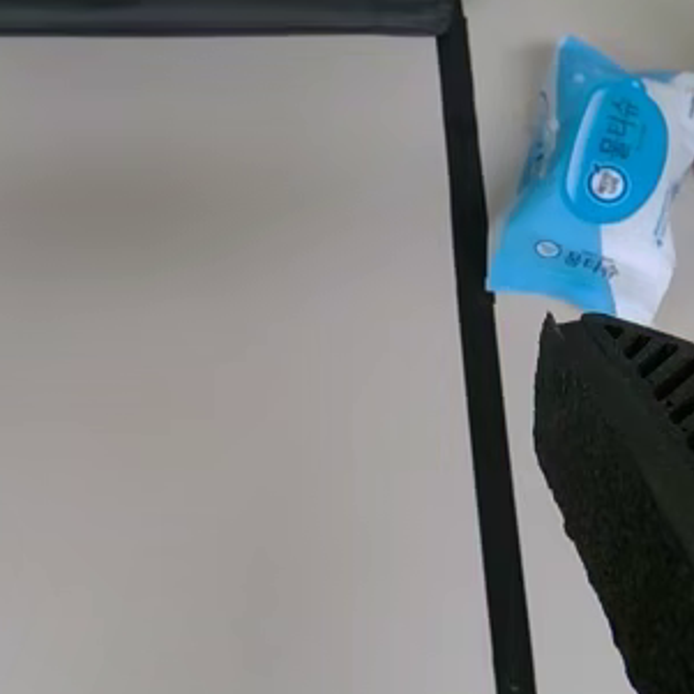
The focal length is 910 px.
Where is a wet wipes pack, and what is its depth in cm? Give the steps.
Position in the image: (589, 227)
Edges: (572, 302), (635, 74)
Size in pixels = sqrt((635 - 572)^2 + (302 - 74)^2) = 237 px
Real size: about 11.7 cm
Distance = focal length * real size / size in pixels = 910 * 11.7 / 237 = 44.9 cm
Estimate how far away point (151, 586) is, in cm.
40.4
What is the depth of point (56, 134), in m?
0.49
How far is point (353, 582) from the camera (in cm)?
40.7
